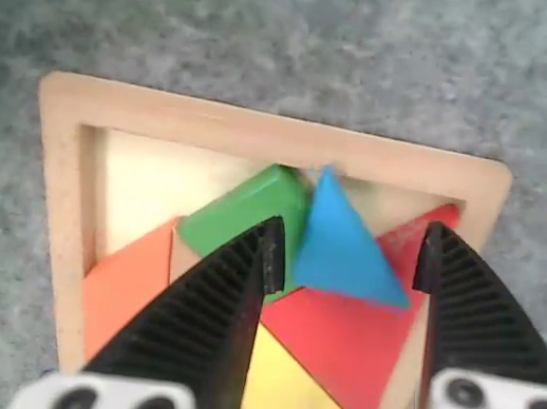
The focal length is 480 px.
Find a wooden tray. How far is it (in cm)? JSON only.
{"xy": [121, 142], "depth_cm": 13.2}
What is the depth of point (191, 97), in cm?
12.4
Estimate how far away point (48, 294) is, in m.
0.16
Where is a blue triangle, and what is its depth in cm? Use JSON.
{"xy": [340, 259], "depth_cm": 13.1}
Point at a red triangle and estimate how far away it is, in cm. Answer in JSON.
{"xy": [347, 341], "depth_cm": 15.3}
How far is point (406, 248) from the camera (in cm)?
13.9
